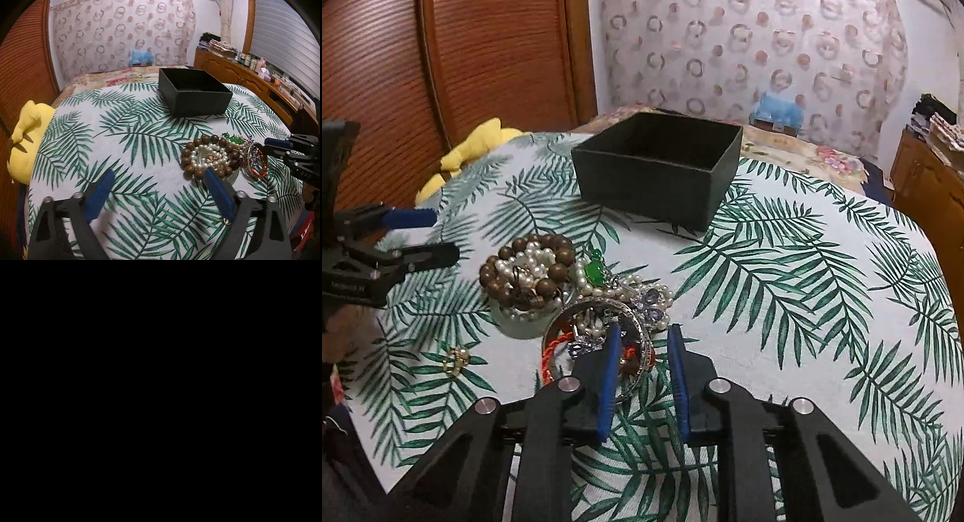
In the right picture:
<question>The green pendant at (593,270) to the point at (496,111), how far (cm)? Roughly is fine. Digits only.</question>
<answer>108</answer>
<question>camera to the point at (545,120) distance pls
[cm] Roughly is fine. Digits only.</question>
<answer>113</answer>
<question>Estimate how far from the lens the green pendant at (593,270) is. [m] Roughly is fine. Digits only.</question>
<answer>0.17</answer>
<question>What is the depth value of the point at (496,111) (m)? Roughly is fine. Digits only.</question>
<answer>0.87</answer>
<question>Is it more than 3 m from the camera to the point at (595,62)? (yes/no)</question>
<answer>no</answer>
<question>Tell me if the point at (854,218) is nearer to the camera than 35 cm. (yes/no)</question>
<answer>yes</answer>
